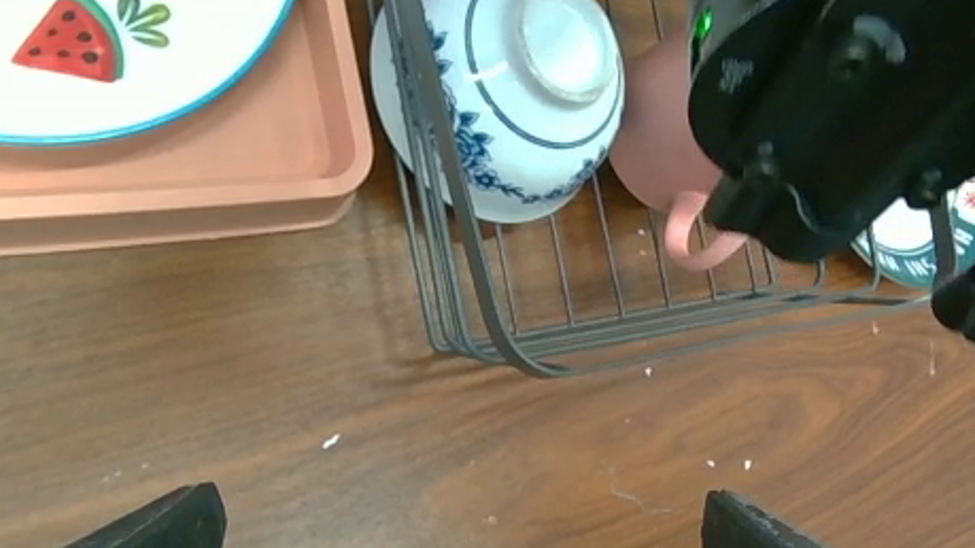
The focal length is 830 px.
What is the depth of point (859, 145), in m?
0.12
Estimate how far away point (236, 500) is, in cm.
32.8
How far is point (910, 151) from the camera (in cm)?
12.0
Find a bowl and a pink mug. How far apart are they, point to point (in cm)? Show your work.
Bowl: pixel (525, 49), depth ≈ 31.5 cm
Pink mug: pixel (657, 158), depth ≈ 37.9 cm
Difference in the image plane ≈ 6.7 cm
Depth difference = 37.9 - 31.5 = 6.4 cm
Distance = √(difference in the image plane² + depth difference²) = √(6.7² + 6.4²) = 9.3 cm
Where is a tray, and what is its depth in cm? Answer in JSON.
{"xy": [275, 156], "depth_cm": 32.7}
